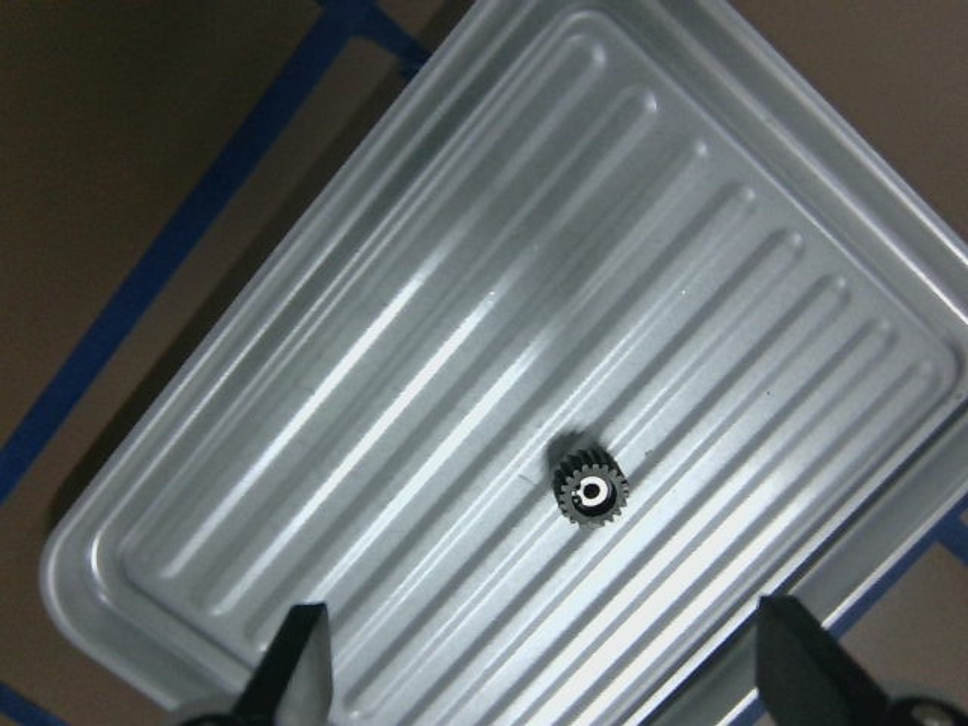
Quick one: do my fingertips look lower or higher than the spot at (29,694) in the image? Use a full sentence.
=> In the image, the fingertips appear higher than the spot at (29,694).
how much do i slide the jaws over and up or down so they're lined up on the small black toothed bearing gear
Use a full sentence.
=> To aim the arm at the small black toothed bearing gear, jog it 0.7 inches to the right and 0.8 inches up.
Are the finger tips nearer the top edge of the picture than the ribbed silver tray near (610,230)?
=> No.
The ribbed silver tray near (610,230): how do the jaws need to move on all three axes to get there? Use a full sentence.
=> Expressed in the hand's own frame, the displacement to the ribbed silver tray is 0.9 inches to the right, 3.7 inches up and 2.0 inches forward.
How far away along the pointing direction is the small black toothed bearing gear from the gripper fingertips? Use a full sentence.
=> The remaining forward travel before the fingers are even with the small black toothed bearing gear is 2.0 inches.
